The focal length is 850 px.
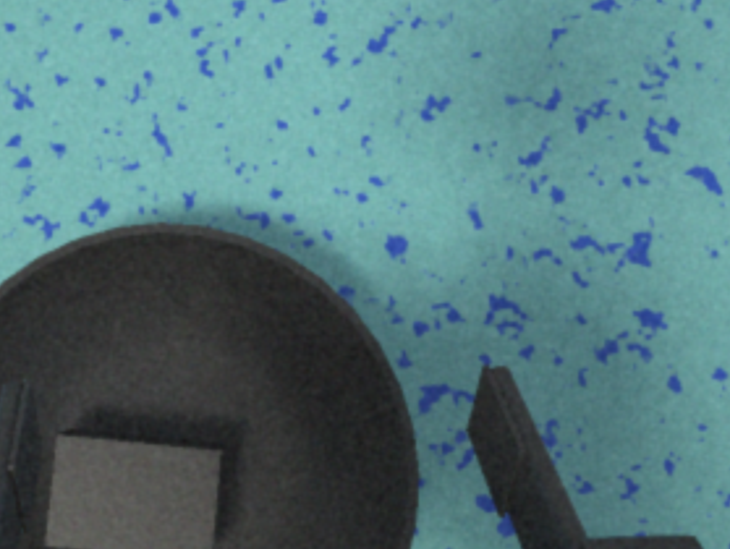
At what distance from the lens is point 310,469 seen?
0.270 meters

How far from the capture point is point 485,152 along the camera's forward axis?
0.300 meters

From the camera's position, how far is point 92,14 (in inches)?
11.16

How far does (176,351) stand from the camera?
0.271 meters

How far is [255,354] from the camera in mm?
272

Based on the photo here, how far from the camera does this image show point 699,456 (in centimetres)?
29.9

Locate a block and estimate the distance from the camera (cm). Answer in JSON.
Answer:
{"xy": [134, 495], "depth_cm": 23.9}

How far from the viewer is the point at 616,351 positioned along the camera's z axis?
0.299m

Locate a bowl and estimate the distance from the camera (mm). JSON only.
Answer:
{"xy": [197, 377], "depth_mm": 272}

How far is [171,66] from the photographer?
0.938ft
